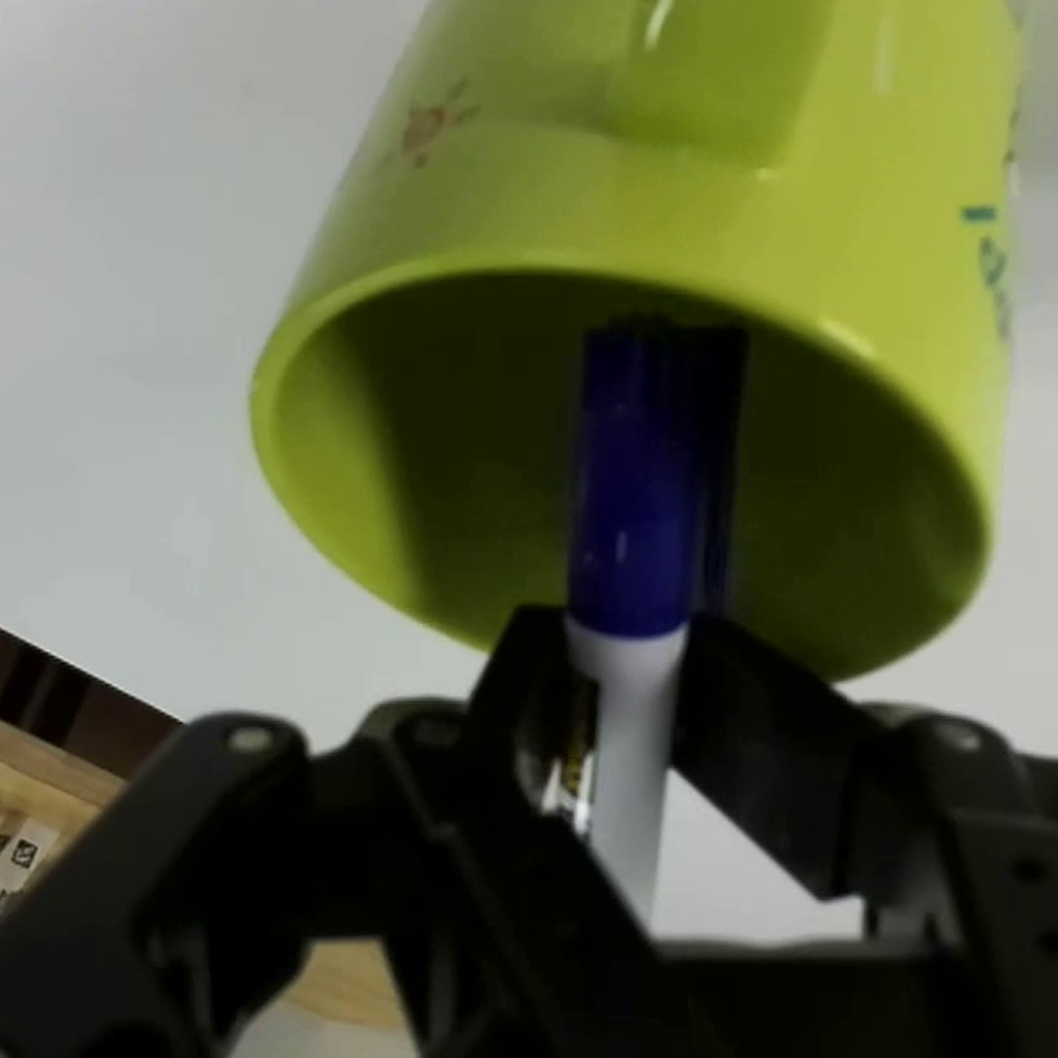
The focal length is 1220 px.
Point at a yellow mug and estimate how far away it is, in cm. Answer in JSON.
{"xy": [695, 123], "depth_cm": 11.6}
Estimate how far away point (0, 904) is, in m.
1.033
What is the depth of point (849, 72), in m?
0.120
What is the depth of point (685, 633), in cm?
15.4
